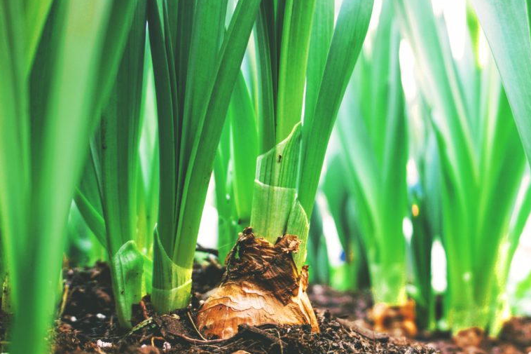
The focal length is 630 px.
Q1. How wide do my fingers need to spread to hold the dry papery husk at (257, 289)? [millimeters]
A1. 44 mm

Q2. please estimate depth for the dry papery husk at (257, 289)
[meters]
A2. I'd say 0.238 m.

